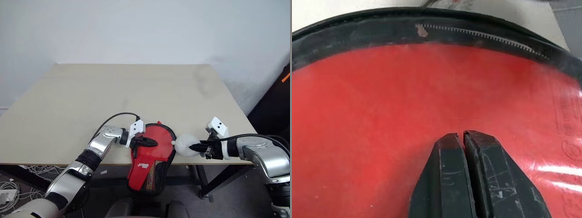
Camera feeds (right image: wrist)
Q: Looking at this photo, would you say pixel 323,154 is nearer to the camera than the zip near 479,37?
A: yep
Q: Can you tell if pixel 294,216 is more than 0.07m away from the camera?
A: yep
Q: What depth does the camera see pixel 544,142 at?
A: Approximately 11.6cm.
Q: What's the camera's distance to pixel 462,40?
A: Maybe 14.1cm.
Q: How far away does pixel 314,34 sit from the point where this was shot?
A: It's 13.0cm away.
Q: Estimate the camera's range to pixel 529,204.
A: Approximately 6.4cm.
